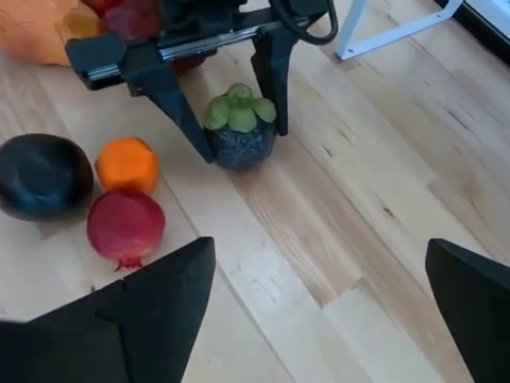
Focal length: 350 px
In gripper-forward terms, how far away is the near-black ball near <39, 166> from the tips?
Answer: 10.2cm
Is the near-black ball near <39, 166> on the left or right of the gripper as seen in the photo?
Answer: left
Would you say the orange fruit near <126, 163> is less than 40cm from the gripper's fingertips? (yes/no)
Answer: yes
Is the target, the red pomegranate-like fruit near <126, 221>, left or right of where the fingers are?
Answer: left
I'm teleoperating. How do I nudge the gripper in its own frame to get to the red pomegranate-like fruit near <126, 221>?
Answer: 11.0cm to the left, then 3.3cm down, then 9.3cm forward
